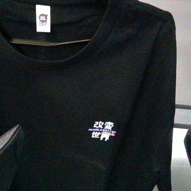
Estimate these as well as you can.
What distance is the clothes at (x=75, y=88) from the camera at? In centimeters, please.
Maybe 29.9 cm.
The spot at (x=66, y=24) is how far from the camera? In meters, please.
About 0.271 m from the camera.
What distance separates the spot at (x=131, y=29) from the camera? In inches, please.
Roughly 10.9 in.
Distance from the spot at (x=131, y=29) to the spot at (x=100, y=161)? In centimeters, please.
~24.8 cm
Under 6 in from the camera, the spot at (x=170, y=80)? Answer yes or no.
No.
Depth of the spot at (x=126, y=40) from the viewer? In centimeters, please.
Maybe 28.2 cm.
